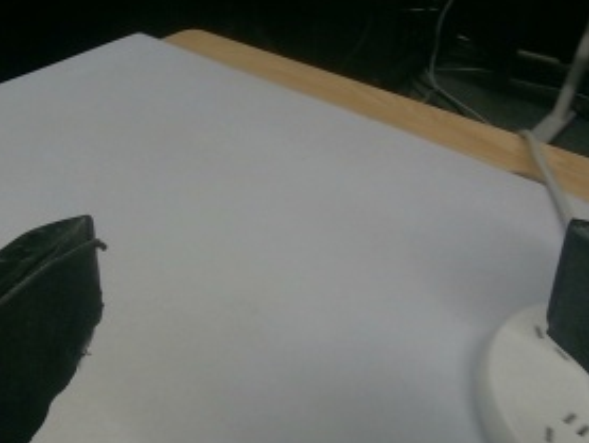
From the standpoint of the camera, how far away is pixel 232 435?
0.789ft

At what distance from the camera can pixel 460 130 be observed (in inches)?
18.81

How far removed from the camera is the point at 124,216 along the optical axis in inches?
14.39

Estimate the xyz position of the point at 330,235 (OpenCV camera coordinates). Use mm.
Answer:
(27, 10, 349)

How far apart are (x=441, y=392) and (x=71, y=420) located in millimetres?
201

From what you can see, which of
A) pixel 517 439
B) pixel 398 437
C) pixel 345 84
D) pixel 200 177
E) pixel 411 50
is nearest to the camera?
pixel 517 439

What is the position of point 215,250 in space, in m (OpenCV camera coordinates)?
(-0.058, 0.021, 0.338)

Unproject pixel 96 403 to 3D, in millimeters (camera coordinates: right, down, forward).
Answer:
(-109, 100, 252)

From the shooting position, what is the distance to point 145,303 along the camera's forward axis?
0.302m

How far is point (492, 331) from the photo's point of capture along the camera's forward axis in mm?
287

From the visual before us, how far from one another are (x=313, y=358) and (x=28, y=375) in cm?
22.1

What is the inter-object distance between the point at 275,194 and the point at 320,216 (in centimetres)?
4.4

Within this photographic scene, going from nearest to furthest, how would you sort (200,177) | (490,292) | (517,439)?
(517,439) < (490,292) < (200,177)

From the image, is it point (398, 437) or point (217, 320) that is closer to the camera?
point (398, 437)

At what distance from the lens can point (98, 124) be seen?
46.8 cm

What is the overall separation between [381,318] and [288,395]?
77 mm

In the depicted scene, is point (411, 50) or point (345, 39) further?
point (411, 50)

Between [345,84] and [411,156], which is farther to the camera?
[345,84]

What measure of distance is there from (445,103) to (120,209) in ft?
5.140

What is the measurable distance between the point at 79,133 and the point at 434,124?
1.206 ft

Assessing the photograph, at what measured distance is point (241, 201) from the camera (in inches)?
14.90

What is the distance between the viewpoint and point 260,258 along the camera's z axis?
0.331m

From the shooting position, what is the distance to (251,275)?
32.0cm
